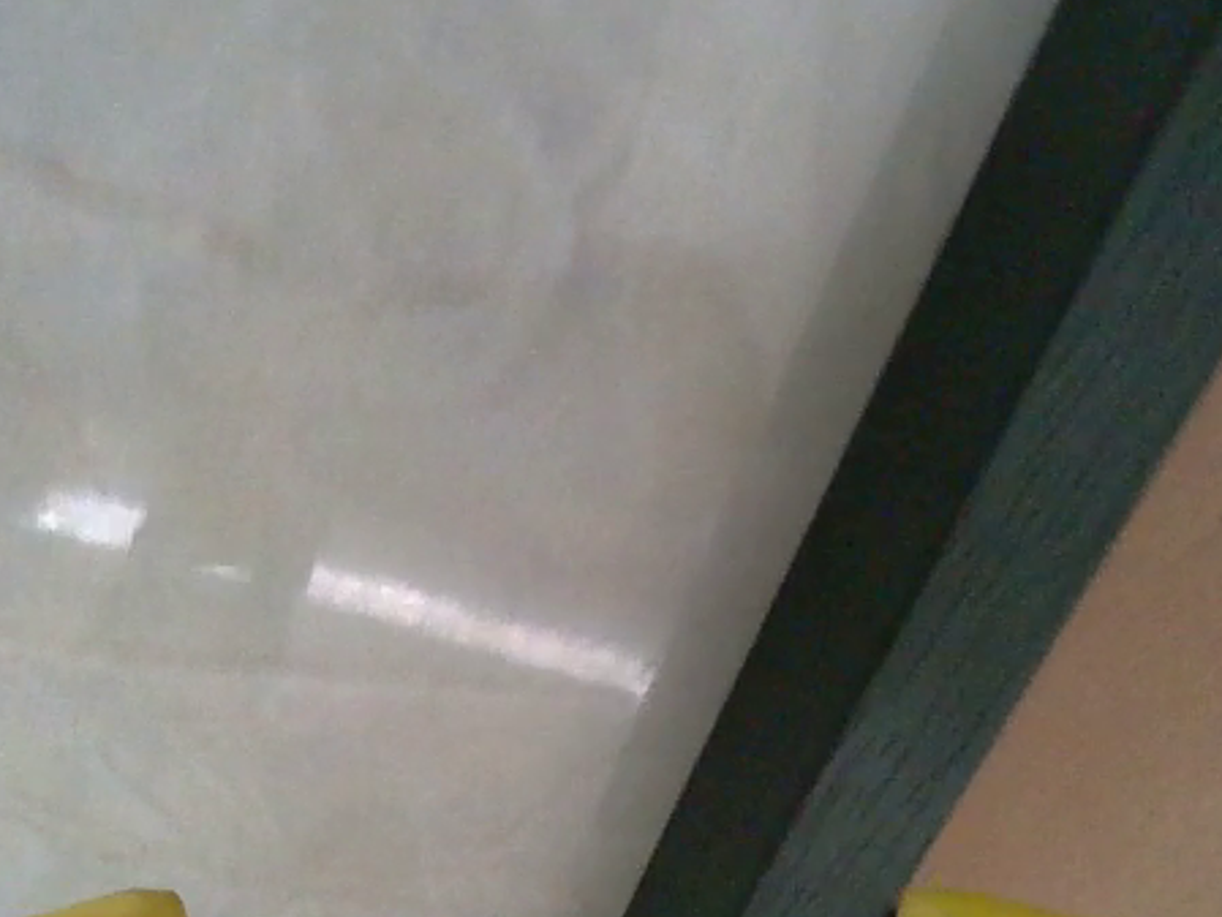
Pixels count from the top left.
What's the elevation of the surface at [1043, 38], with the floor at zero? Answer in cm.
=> 0.0 cm
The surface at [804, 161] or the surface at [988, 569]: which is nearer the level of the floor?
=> the surface at [804, 161]
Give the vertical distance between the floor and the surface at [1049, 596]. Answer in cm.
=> 2.3 cm
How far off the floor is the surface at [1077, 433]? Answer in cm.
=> 2.2 cm
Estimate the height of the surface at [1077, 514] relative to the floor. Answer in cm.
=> 2.3 cm
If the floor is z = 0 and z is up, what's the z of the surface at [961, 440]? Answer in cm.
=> 1.8 cm
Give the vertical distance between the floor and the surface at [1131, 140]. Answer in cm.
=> 1.9 cm
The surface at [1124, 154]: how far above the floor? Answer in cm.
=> 1.9 cm
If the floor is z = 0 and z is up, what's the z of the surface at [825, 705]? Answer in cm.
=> 1.8 cm
